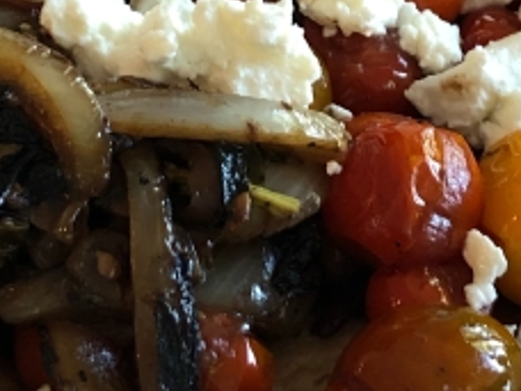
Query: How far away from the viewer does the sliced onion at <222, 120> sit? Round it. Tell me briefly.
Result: About 34 cm.
